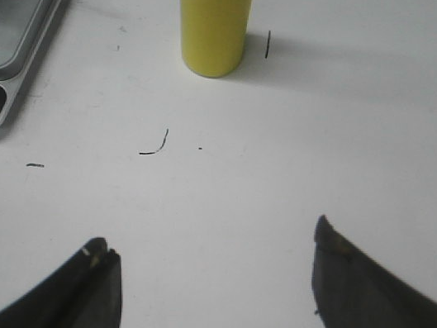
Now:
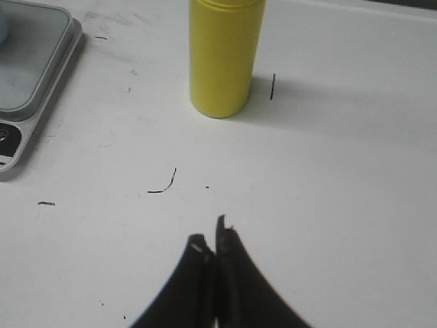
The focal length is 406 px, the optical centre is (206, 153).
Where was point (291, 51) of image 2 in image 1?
[287, 7]
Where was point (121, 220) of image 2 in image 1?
[112, 181]
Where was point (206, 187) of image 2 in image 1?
[200, 148]
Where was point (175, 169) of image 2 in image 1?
[167, 130]
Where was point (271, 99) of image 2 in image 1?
[266, 58]
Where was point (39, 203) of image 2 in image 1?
[27, 165]
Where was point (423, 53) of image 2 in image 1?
[424, 9]
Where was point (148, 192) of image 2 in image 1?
[139, 153]
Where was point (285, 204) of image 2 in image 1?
[279, 165]
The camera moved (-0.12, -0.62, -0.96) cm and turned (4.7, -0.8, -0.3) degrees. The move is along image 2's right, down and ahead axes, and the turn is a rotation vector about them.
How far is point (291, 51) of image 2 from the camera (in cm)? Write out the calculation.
Same point in image 1: (287, 7)
Lens distortion: small
Without the rotation = (287, 7) rotated by (-4.7, 0.8, 0.3) degrees = (291, 44)
Disparity in y = 44 - 51 = -7 px, too small to triangulate
Estimated depth ≈ 47.9 cm
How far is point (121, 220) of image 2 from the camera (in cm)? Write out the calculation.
Same point in image 1: (112, 181)
Lens distortion: small
Without the rotation = (112, 181) rotated by (-4.7, 0.8, 0.3) degrees = (117, 214)
Disparity in y = 214 - 220 = -6 px, too small to triangulate
Estimated depth ≈ 36.6 cm
